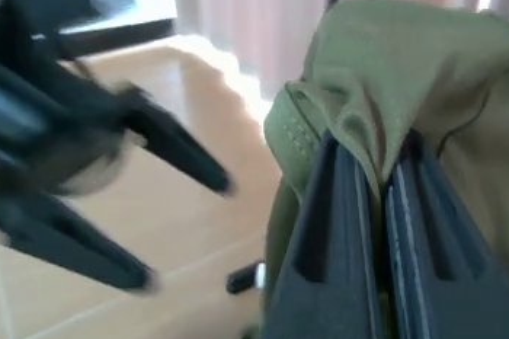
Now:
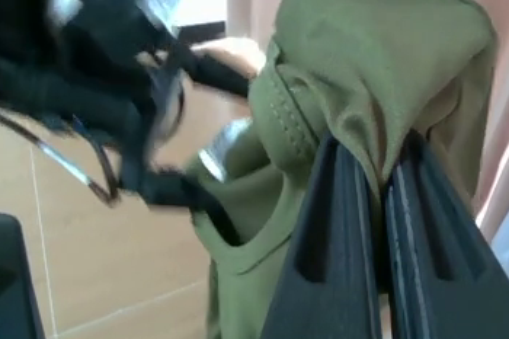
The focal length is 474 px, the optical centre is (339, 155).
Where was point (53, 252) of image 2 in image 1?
[3, 262]
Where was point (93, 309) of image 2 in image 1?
[50, 315]
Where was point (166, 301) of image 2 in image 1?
[125, 302]
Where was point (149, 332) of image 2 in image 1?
[109, 334]
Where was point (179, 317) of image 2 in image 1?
[140, 317]
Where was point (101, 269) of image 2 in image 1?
[55, 275]
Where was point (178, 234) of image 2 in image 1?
[134, 235]
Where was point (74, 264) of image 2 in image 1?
[27, 272]
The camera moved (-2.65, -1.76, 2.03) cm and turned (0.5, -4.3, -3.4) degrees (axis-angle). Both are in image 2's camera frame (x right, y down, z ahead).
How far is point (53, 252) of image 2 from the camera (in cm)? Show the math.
In image 1: (3, 262)
Lens distortion: too large to triangulate
Estimated depth ≈ 112.0 cm
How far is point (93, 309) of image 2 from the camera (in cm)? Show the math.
In image 1: (50, 315)
Lens distortion: too large to triangulate
Estimated depth ≈ 102.0 cm
